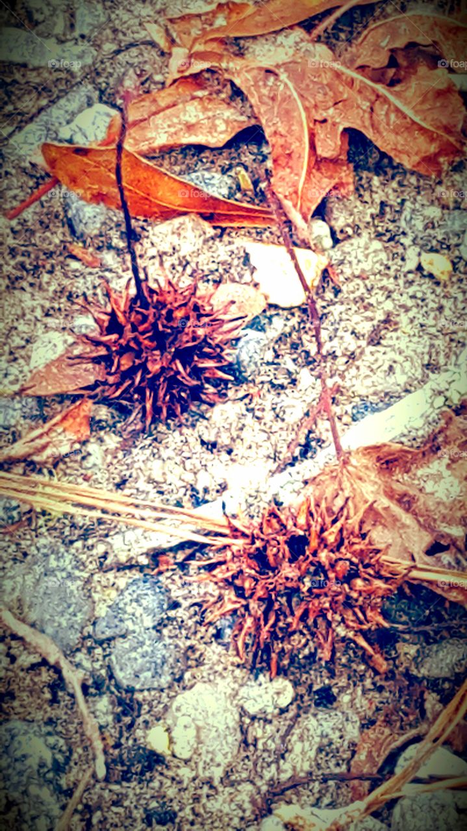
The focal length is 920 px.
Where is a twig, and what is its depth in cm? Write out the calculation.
Pixel: (312, 316)
Opposite edges: (270, 186), (340, 458)
Size in pixels = √((340 − 270)² + (458 − 186)²) = 281 px
True size ≈ 5.1 cm
Depth = focal length × true size ÷ size in pixels = 920 × 5.1 ÷ 281 = 16.7 cm
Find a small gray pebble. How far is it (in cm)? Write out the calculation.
Pixel: (57, 604)
Opposite edges: (43, 563), (73, 648)
Size in pixels = √((73 − 43)² + (648 − 563)²) = 90 px
True size ≈ 1.6 cm
Depth = focal length × true size ÷ size in pixels = 920 × 1.6 ÷ 90 = 16.4 cm
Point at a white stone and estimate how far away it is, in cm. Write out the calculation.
Pixel: (205, 728)
Opposite edges: (199, 682), (214, 783)
Size in pixels = √((214 − 199)² + (783 − 682)²) = 102 px
True size ≈ 1.9 cm
Depth = focal length × true size ÷ size in pixels = 920 × 1.9 ÷ 102 = 17.1 cm
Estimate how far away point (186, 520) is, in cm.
16.7
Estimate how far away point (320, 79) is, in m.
0.165
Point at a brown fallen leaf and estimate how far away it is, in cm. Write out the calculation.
Pixel: (338, 106)
Opposite edges: (183, 69), (462, 141)
Size in pixels = √((462 − 183)² + (141 − 69)²) = 288 px
True size ≈ 5.2 cm
Depth = focal length × true size ÷ size in pixels = 920 × 5.2 ÷ 288 = 16.6 cm
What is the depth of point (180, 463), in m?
0.167
